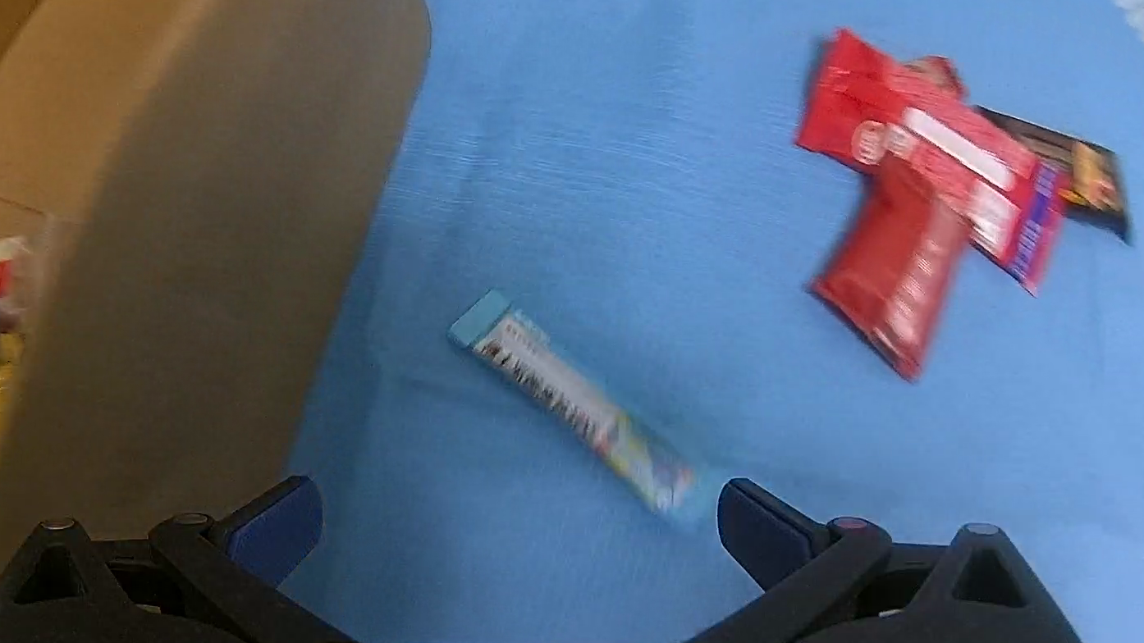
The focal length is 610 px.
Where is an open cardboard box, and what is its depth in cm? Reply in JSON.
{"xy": [209, 155], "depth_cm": 13.0}
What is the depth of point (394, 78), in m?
0.221
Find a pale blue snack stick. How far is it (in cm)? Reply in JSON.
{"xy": [575, 400], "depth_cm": 20.6}
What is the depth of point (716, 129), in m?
0.234
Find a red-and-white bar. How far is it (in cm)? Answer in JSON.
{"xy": [939, 155], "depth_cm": 21.3}
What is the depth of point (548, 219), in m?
0.229
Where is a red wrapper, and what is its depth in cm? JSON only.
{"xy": [894, 272], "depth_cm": 20.7}
